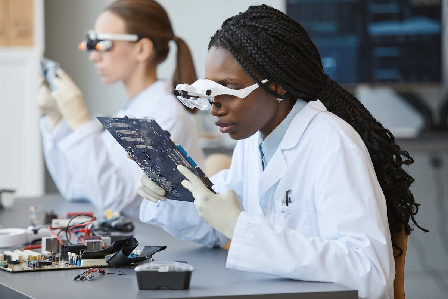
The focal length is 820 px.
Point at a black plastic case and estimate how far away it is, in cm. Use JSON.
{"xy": [164, 276], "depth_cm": 132.5}
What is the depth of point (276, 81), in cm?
155.9
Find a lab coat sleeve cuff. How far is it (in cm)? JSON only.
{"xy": [240, 239], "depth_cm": 140.2}
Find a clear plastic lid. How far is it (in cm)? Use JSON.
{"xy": [164, 267], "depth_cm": 133.7}
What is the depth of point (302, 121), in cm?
158.3
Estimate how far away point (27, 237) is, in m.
1.748
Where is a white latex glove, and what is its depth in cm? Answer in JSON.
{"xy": [213, 203], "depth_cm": 146.2}
